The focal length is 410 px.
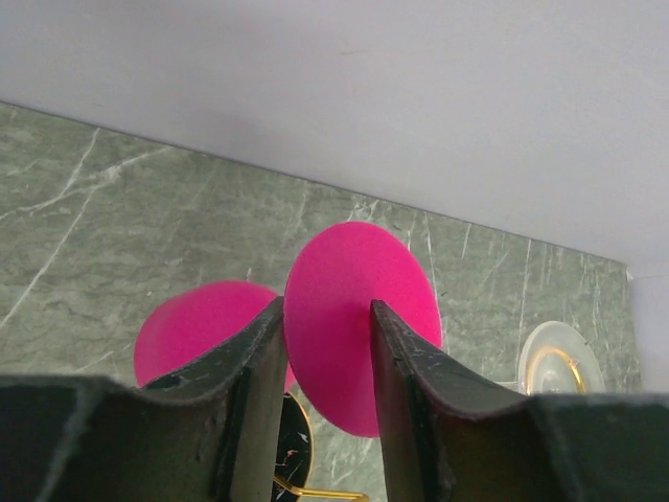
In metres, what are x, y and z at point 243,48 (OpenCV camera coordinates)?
(-0.064, -0.146, 0.288)

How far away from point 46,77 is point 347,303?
34.2 centimetres

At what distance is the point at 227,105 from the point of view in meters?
0.357

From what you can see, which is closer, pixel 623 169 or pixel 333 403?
pixel 333 403

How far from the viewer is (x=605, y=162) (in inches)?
16.66

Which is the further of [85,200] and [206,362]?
[85,200]

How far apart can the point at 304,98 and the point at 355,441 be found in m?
0.371

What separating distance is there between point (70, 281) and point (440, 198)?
0.434m

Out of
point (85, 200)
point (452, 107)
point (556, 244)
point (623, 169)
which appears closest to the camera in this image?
point (452, 107)

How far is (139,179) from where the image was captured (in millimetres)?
402

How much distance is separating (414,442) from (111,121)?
422mm

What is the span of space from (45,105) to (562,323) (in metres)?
0.786

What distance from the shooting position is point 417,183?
50.7cm

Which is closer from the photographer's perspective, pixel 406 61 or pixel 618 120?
pixel 406 61

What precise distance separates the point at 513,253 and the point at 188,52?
573 millimetres

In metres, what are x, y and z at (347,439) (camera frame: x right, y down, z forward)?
(0.016, 0.211, 0.463)

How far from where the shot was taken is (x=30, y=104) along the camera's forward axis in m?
0.364

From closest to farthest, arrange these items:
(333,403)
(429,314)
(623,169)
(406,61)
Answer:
(333,403) → (429,314) → (406,61) → (623,169)

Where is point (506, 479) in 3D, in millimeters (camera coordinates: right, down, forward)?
(17, 23, 40)

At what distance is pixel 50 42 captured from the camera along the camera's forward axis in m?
0.289

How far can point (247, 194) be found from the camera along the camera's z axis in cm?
45.6

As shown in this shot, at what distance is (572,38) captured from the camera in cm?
26.1

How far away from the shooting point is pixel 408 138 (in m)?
0.399
